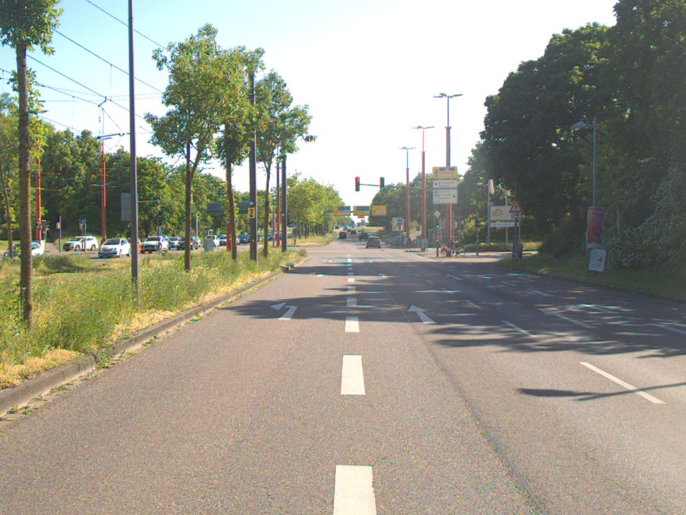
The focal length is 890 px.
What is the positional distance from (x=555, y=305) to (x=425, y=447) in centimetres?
1564

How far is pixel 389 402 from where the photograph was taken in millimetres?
8602

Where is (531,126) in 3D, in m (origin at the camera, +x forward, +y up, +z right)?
(49.96, 6.94, 10.45)

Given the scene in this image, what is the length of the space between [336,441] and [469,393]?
266 centimetres

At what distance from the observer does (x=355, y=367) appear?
10710 millimetres

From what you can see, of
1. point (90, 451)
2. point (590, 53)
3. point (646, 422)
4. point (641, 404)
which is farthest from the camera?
point (590, 53)

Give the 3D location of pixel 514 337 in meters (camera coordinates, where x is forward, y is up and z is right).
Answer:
(14.35, -1.22, 2.72)

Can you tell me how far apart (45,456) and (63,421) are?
1.19 meters

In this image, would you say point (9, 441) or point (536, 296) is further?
point (536, 296)

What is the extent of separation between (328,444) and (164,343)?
6381 mm

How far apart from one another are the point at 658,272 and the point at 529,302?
14328 mm

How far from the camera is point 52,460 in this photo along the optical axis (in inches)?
239

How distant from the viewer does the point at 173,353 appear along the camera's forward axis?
11626 mm

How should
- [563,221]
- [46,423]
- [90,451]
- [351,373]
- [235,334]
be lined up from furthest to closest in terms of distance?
1. [563,221]
2. [235,334]
3. [351,373]
4. [46,423]
5. [90,451]

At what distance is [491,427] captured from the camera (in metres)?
7.59

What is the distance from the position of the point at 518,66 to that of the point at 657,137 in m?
24.5

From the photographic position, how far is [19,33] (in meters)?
10.9

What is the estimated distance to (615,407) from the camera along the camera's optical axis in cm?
858

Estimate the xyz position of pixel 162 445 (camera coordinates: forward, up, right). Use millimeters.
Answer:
(6546, -1323, -1338)

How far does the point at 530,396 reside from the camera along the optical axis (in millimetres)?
8924

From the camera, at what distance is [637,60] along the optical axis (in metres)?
32.1

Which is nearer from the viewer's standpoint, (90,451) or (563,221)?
(90,451)

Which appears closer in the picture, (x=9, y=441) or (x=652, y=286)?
(x=9, y=441)
